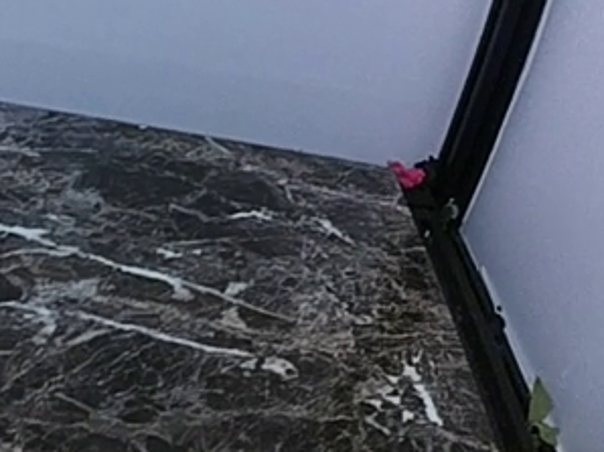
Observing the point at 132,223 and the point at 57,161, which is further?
the point at 57,161

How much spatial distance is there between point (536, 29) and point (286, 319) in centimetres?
28.9

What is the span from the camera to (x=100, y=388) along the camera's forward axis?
0.281 metres

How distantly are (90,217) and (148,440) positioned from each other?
0.153 m

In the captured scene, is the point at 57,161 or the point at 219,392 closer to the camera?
the point at 219,392

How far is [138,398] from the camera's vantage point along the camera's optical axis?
0.928 feet

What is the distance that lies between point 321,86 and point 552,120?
17.3 cm

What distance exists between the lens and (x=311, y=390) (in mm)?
316

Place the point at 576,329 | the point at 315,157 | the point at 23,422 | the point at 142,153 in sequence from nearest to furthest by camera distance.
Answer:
1. the point at 23,422
2. the point at 576,329
3. the point at 142,153
4. the point at 315,157

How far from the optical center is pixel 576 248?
15.89 inches

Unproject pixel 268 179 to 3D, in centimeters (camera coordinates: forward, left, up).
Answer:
(46.4, 2.2, 3.1)

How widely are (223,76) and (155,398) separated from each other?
0.283 m

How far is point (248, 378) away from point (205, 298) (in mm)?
56

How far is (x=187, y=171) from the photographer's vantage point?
44.4 centimetres

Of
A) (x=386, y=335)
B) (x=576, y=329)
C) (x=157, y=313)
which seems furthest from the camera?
(x=576, y=329)

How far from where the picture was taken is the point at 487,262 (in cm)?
51.3

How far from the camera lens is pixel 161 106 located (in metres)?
0.508

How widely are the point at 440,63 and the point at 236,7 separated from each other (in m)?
0.163

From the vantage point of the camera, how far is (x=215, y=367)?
0.310 meters

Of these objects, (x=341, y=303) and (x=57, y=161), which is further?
(x=57, y=161)

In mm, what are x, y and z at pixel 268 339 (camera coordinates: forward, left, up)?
(337, 16, -55)

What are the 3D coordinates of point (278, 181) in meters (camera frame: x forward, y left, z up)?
(0.465, 0.016, 0.030)

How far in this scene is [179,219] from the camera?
15.67 inches
